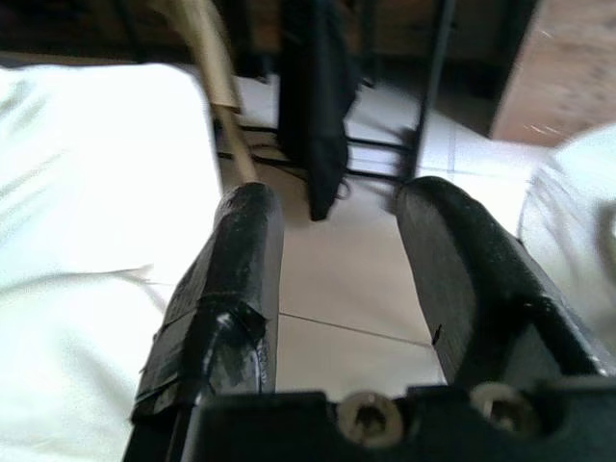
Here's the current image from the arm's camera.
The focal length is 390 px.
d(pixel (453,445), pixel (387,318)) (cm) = 81.2
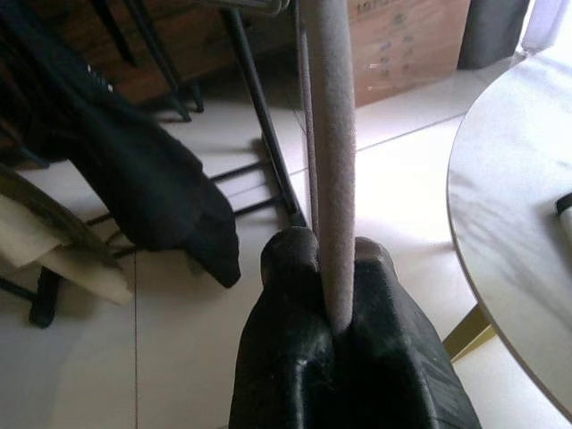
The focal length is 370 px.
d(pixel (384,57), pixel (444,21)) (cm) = 16.2
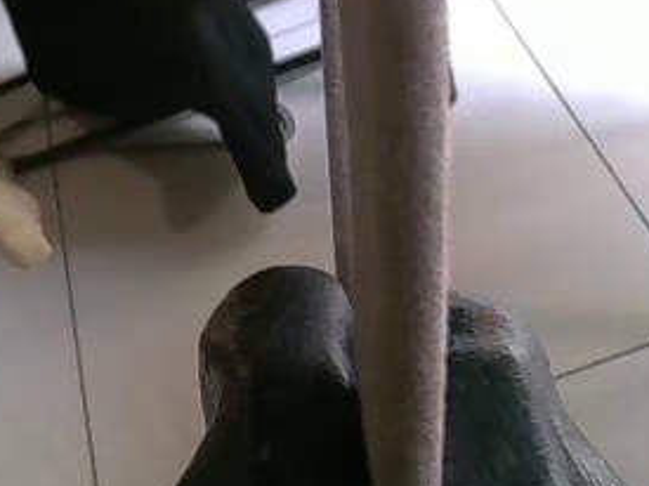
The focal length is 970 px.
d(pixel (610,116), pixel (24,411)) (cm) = 65.9
